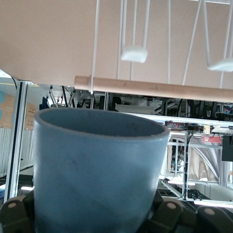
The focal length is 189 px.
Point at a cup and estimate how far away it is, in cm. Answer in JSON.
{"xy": [96, 169], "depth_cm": 7.6}
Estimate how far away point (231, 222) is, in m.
0.095
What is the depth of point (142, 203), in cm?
9.0
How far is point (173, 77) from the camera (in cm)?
66.2
